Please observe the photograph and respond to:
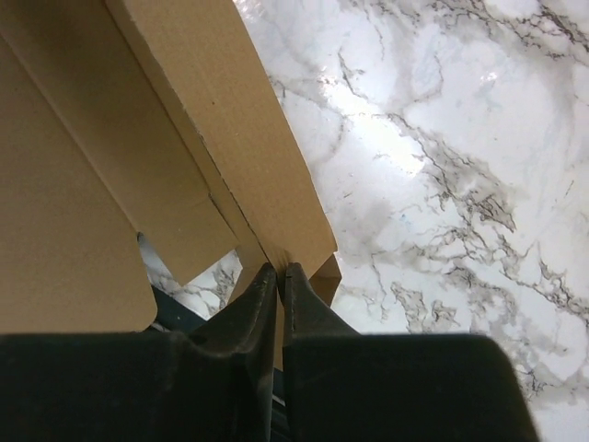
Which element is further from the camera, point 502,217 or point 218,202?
point 502,217

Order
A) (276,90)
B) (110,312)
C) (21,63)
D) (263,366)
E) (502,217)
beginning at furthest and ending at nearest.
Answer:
(502,217) > (276,90) > (110,312) > (21,63) > (263,366)

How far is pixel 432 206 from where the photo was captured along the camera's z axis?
257 millimetres

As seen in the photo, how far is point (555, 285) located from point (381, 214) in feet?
0.558

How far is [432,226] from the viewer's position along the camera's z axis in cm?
26.3

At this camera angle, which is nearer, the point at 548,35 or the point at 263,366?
the point at 263,366

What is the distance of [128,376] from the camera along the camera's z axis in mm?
32

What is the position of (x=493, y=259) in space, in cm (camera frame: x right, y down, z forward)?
(15.3, 2.8, 27.9)

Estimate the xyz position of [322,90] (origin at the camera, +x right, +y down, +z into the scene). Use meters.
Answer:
(0.016, -0.081, 0.220)

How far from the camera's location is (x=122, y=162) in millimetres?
195

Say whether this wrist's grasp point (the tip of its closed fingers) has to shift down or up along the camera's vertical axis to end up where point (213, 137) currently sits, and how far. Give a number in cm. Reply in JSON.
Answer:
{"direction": "up", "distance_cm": 4.7}

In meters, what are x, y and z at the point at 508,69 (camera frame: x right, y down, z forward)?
(0.135, -0.098, 0.227)

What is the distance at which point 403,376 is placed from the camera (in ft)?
0.103

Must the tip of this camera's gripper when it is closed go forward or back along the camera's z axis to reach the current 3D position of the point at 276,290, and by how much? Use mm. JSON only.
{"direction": "back", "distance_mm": 26}

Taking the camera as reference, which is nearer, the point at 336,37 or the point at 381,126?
the point at 336,37

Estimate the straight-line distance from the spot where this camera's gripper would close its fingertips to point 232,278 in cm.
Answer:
12.0

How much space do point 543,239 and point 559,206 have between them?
28 millimetres

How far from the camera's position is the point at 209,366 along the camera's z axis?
4.4 cm

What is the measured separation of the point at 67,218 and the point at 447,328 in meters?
0.284

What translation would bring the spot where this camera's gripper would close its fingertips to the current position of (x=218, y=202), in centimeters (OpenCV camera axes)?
(-4.2, -3.2, 7.2)

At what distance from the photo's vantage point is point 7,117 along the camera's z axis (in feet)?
0.550

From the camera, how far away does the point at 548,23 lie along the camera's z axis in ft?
0.722

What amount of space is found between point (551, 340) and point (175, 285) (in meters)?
0.325

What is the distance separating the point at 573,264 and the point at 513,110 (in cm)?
14.6

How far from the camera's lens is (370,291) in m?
0.277

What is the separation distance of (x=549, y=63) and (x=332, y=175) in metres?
0.156

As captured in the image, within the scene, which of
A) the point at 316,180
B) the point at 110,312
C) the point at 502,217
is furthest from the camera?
the point at 502,217
